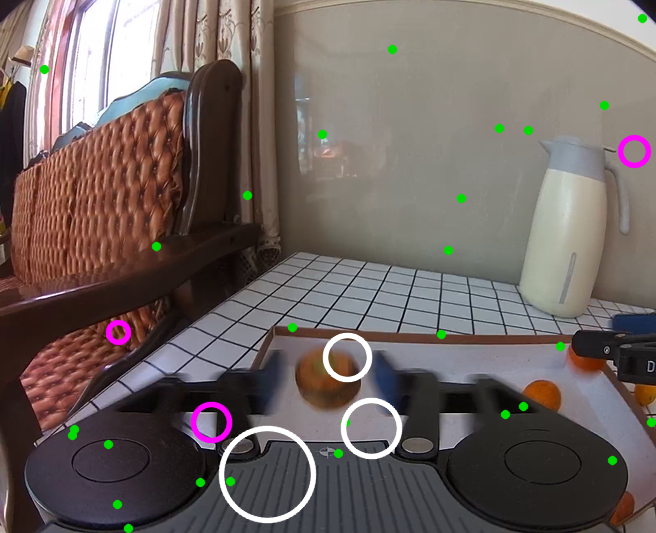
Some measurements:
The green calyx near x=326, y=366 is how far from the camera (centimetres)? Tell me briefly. Around 13.7 centimetres.
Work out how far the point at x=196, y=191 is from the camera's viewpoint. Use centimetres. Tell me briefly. Around 48.6 centimetres.
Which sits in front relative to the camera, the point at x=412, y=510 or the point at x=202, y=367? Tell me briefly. The point at x=412, y=510 is nearer.
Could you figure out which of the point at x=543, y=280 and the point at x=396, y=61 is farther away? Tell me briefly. It's the point at x=396, y=61.
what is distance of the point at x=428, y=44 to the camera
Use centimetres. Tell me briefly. Estimated at 41.9 centimetres.
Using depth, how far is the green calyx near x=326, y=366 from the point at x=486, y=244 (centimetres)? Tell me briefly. Around 49.9 centimetres.
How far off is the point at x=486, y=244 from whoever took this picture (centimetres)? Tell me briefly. The camera is 52.1 centimetres from the point at x=486, y=244.
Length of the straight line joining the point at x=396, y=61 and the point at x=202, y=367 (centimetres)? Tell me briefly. The distance is about 58.8 centimetres.
